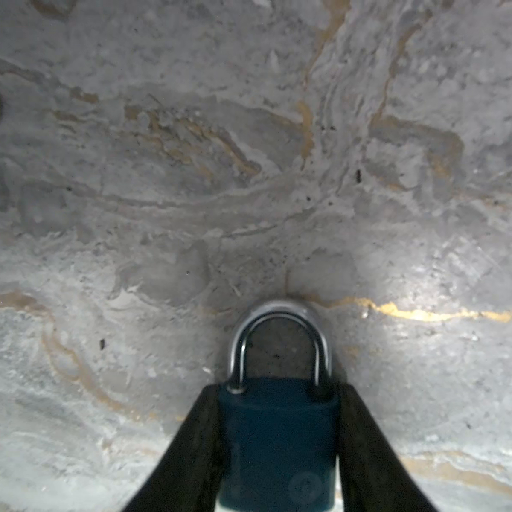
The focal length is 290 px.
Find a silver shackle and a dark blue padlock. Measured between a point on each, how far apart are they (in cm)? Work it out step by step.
Silver shackle: pixel (280, 308), depth ≈ 8.9 cm
Dark blue padlock: pixel (280, 414), depth ≈ 8.2 cm
Gap across the image ≈ 2.7 cm
Depth gap = 8.9 − 8.2 = 0.7 cm
Total distance = √(gap across the image² + depth gap²) = √(2.7² + 0.7²) = 2.8 cm
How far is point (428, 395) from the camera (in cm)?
9.4
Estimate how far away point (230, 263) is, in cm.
8.9
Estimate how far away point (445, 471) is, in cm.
10.0
